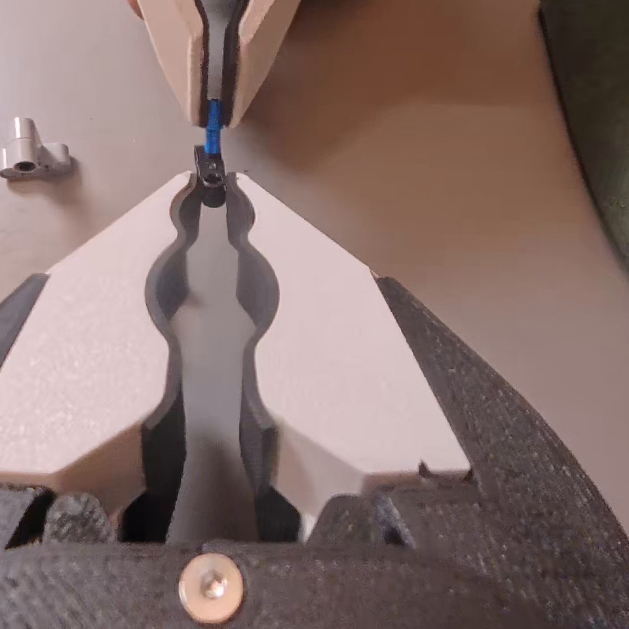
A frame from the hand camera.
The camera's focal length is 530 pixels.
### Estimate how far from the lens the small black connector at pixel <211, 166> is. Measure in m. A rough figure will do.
0.14 metres.

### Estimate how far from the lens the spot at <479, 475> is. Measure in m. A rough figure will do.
0.07 metres.

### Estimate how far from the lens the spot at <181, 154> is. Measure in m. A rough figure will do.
0.18 metres.

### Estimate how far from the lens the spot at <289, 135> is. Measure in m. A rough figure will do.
0.19 metres.

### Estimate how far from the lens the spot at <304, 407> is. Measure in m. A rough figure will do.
0.08 metres.

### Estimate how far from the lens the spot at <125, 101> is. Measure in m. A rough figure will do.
0.18 metres.

